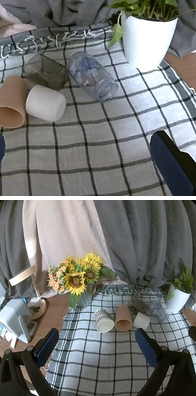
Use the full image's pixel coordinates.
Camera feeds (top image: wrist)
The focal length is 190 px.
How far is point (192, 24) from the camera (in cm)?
43.1
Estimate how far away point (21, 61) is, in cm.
55.1
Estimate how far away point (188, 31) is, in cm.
46.2
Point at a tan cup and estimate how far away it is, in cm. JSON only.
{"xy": [10, 104], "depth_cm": 35.7}
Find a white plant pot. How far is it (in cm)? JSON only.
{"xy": [147, 44], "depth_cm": 41.0}
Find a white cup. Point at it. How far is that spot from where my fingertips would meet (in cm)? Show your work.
Where the fingertips would meet: at (78, 131), depth ≈ 12.9 cm
White cup: at (45, 102), depth ≈ 37.0 cm
Forward = object depth − fingertip depth = 37.0 − 12.9 = 24.1 cm
Right of the fingertips ≈ -6.2 cm
Down from the fingertips ≈ 0.9 cm
Total distance = √(forward² + right² + down²) = √(24.1² + (-6.2)² + 0.9²) = 24.9 cm
